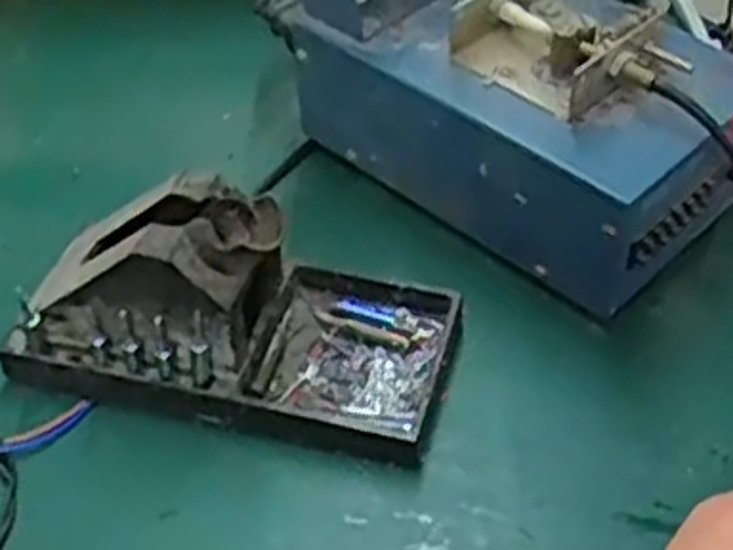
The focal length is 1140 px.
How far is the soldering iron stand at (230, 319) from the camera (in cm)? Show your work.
Endpoints: (53, 266), (457, 351)
Real size ≈ 15.5 cm
Apparent size = √((457 − 53)² + (351 − 266)²) = 413 px
Distance = focal length × real size ÷ apparent size = 1140 × 15.5 ÷ 413 = 42.8 cm
